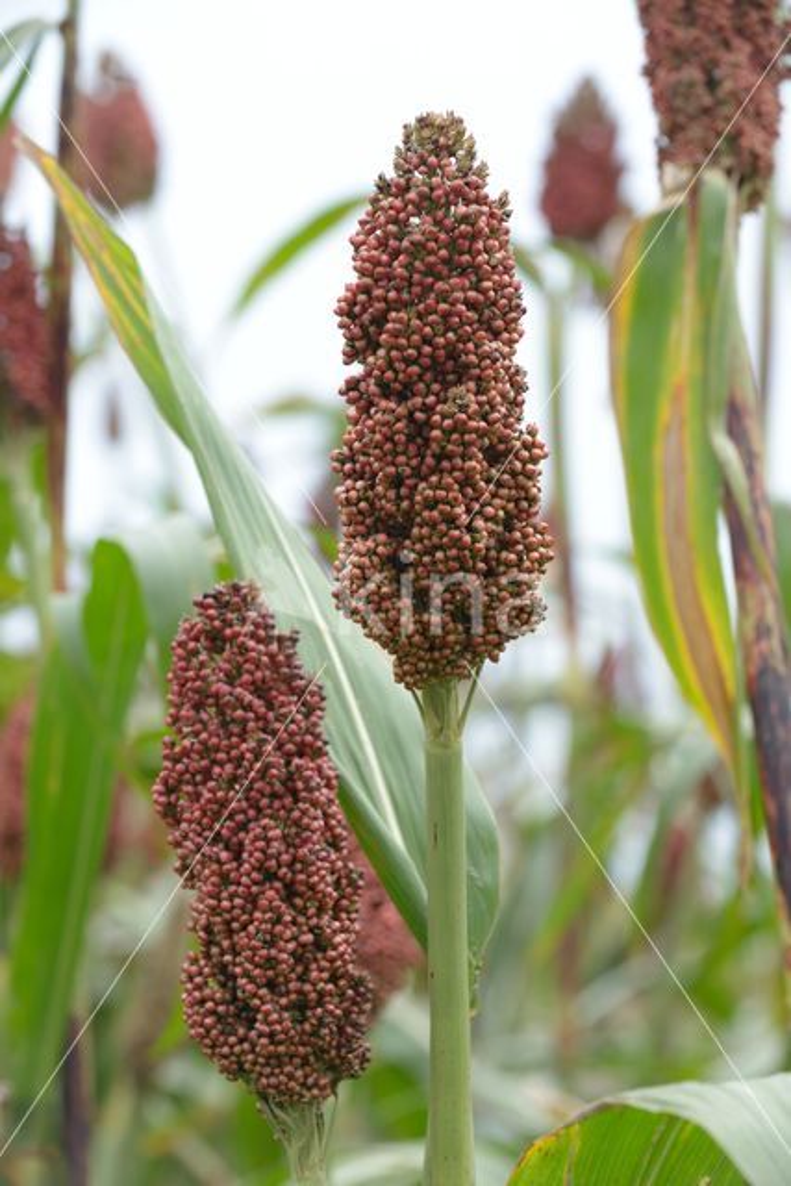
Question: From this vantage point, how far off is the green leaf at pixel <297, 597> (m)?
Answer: Its depth is about 0.944 metres.

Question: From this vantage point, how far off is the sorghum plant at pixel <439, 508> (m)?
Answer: Its depth is about 0.798 metres.

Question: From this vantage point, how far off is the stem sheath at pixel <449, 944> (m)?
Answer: Its depth is about 0.836 metres.

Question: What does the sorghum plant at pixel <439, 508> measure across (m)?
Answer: Maybe 0.063 metres.

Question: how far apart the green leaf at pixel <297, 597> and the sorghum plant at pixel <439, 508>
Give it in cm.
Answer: About 15.7 centimetres apart.

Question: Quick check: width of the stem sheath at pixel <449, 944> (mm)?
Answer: My estimate is 13 millimetres.

